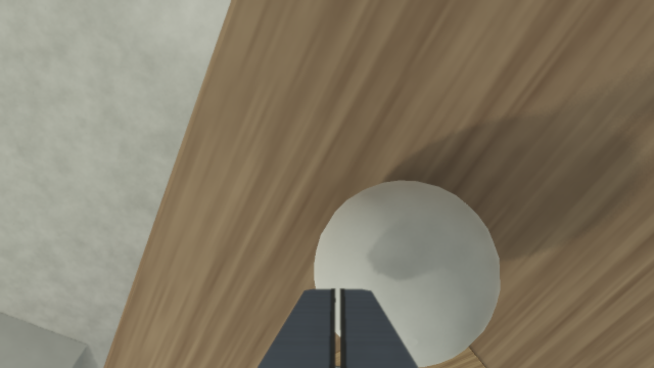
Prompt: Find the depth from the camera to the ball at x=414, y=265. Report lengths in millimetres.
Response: 113

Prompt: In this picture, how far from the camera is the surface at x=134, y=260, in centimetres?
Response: 133.5

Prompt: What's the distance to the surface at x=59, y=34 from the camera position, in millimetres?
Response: 1019

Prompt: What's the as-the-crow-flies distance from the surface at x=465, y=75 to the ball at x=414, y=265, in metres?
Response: 0.063

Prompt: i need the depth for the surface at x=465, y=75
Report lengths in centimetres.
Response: 13.7

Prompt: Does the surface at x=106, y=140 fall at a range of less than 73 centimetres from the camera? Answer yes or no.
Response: no

